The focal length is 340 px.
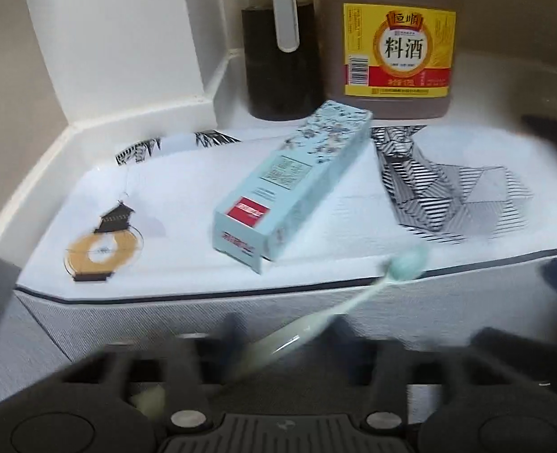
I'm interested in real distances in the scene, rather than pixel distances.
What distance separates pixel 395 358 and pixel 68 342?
0.606 ft

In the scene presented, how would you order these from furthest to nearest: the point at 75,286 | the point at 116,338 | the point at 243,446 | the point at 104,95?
the point at 104,95, the point at 75,286, the point at 116,338, the point at 243,446

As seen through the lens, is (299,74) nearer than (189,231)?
No

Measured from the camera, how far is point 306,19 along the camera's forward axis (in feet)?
0.870

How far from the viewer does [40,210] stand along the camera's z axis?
0.738ft

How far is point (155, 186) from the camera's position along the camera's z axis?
263 mm

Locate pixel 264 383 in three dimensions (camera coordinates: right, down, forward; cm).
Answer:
(-0.7, 7.5, 14.7)

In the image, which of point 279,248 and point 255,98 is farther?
point 255,98

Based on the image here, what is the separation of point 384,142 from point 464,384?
218mm

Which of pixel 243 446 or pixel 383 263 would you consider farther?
pixel 383 263

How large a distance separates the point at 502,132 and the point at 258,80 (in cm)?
24.5

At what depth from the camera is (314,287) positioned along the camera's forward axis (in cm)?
18.2

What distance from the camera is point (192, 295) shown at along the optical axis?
0.188 m

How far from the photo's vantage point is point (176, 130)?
0.946 ft

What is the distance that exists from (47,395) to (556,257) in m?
0.264

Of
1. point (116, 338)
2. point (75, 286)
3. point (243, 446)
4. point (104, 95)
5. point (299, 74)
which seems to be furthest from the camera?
point (299, 74)

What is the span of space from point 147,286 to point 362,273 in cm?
13.1

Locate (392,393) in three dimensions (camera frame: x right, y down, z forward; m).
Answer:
(0.027, 0.039, 0.068)

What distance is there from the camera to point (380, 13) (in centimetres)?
24.4

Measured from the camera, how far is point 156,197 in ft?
0.837

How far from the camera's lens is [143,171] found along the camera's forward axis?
278 millimetres

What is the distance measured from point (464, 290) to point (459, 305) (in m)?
0.011

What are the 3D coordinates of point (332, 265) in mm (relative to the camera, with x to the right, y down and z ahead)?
(31, 22, 190)
